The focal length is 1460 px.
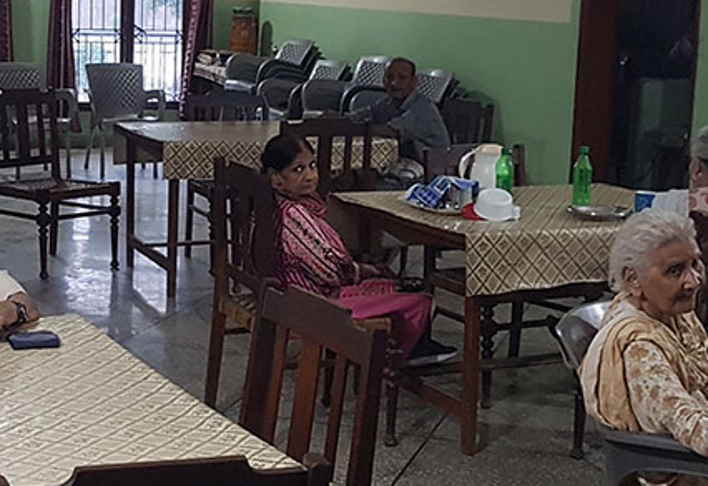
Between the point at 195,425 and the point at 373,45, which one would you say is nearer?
the point at 195,425

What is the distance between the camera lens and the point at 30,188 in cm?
677

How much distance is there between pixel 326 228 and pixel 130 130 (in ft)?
8.42

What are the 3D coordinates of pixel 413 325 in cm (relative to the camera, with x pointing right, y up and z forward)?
(18, -25, 452)

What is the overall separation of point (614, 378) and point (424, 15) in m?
7.83

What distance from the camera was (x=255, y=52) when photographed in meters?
12.9

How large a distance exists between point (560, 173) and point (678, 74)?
3.10 feet

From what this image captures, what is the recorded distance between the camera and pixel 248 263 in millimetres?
4520

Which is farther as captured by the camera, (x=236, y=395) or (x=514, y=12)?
(x=514, y=12)

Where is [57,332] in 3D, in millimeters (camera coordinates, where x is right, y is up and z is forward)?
(-610, -183, 2965)

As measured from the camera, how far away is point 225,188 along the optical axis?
181 inches

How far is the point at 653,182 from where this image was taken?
8988 millimetres

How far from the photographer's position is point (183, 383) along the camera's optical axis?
515 centimetres

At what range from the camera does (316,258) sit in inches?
178

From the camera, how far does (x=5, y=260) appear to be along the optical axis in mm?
7114

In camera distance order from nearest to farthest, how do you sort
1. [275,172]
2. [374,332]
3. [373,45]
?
[374,332], [275,172], [373,45]

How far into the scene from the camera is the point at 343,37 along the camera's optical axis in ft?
38.0

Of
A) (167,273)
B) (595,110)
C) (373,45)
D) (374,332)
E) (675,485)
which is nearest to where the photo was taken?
(374,332)

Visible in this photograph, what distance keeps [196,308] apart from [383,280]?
5.64ft

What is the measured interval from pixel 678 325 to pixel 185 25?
33.2 feet

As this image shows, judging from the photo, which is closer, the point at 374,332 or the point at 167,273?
the point at 374,332

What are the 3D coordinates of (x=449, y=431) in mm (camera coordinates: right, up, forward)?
(306, -607, 4727)

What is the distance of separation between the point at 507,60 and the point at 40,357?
7.09 m
